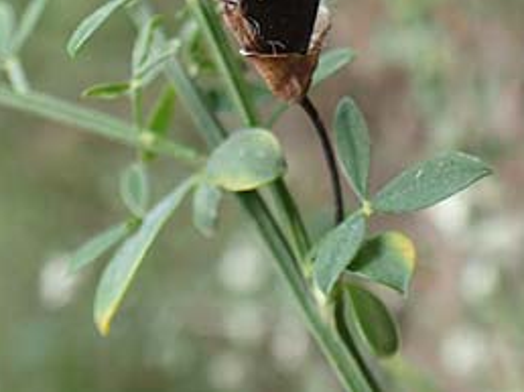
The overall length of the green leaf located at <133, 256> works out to 14 millimetres.
